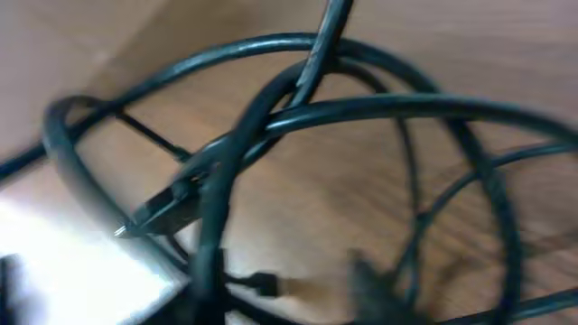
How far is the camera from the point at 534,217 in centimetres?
15.4

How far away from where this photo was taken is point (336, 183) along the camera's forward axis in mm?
224

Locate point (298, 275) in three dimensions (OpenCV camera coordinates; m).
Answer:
(0.008, 0.078, 0.200)

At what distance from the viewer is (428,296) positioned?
6.23 inches

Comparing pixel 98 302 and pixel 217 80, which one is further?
pixel 217 80

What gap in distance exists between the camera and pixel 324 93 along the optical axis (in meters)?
0.284

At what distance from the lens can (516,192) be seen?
0.538 ft

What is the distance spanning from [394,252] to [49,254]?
1.402 feet

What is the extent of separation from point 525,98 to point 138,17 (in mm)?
817

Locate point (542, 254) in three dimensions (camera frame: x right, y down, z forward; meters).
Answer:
(0.127, 0.046, 0.145)

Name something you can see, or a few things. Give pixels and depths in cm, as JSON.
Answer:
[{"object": "wooden table", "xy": [307, 206], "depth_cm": 22.6}]

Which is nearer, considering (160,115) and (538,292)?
(538,292)

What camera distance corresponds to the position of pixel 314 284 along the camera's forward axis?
0.192m

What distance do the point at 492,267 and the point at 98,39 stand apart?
84.8 centimetres

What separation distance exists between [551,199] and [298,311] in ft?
0.514

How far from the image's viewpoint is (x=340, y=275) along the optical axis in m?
0.187

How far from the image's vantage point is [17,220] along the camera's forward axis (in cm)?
48.0

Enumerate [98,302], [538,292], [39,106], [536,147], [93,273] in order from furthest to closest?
1. [39,106]
2. [93,273]
3. [98,302]
4. [536,147]
5. [538,292]
